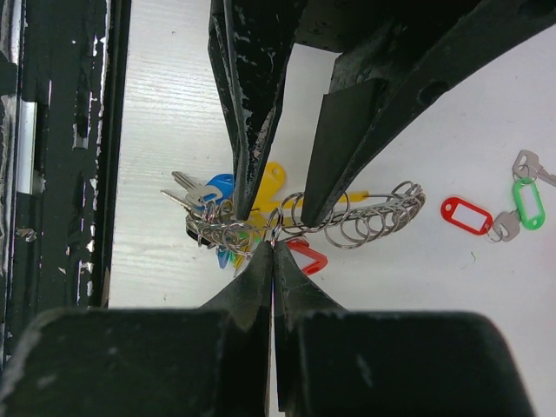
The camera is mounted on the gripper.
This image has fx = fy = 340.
longest side of the green tag at [526, 193]	47 millimeters
grip width for the green tag at [526, 193]	21 millimeters
the red-tagged key at [458, 212] physical width	22 millimeters
